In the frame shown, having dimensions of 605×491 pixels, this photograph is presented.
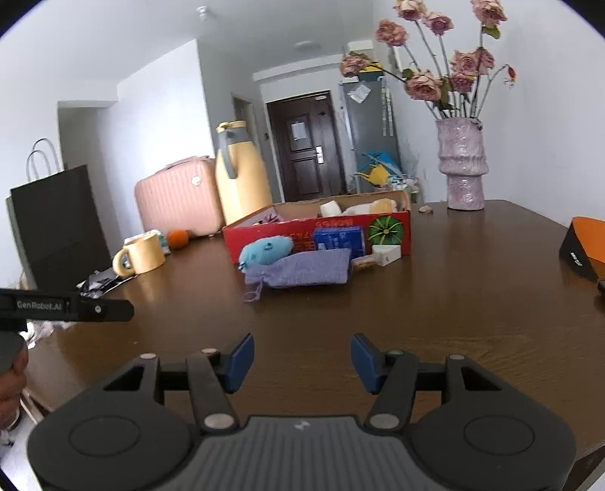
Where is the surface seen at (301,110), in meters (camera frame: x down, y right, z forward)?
(-2.836, -0.035, 4.313)

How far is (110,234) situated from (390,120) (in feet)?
13.305

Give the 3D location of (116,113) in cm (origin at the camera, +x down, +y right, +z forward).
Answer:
(-212.7, -248.7, 266.3)

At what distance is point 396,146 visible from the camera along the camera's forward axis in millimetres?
2821

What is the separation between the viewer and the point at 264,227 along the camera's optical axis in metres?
0.465

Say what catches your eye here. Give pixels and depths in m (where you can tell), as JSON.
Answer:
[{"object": "blue packet", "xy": [338, 237], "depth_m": 0.406}, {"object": "black bag", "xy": [57, 227]}, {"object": "small white block", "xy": [387, 255], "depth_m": 0.392}, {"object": "purple drawstring pouch", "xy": [303, 269], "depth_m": 0.354}, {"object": "light blue plush toy", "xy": [267, 250], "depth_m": 0.401}, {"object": "red cardboard box", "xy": [390, 229], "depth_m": 0.403}]

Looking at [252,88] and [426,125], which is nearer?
[426,125]

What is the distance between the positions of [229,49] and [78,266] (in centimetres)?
362.7

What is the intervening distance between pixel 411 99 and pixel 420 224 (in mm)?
1787

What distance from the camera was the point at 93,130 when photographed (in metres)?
2.788

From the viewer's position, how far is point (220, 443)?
1.88 inches

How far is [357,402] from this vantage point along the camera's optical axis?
183 millimetres

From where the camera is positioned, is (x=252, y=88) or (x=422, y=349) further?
(x=252, y=88)

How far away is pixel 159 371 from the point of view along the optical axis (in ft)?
0.264

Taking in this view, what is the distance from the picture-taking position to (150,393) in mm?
64

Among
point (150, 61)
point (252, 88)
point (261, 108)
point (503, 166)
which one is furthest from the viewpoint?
point (261, 108)

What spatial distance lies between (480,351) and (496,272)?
0.549ft

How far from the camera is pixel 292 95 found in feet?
13.797
